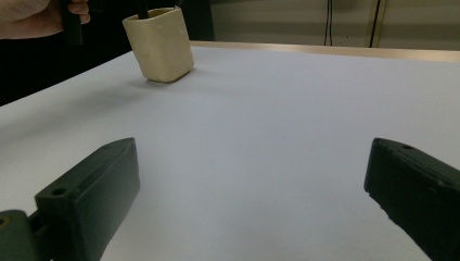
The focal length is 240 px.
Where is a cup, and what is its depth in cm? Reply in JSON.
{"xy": [157, 34], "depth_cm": 36.7}
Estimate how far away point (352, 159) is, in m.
0.210
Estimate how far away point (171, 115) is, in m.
0.326
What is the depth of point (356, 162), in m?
0.206
